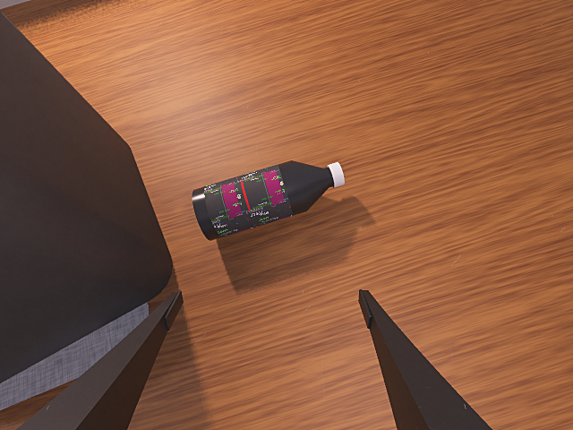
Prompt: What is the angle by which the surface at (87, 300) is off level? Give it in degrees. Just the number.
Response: 90

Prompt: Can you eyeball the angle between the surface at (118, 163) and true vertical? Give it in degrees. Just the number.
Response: 0

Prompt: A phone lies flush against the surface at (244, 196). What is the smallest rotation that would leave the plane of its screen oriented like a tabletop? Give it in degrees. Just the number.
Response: 19

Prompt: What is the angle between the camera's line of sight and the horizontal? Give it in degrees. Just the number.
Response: 64

